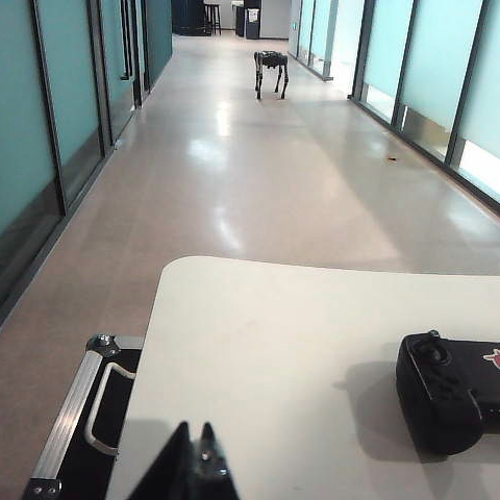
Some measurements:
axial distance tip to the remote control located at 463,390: 204 mm.
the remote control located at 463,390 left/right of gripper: Right.
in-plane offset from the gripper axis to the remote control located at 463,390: Right 179 mm / down 190 mm.
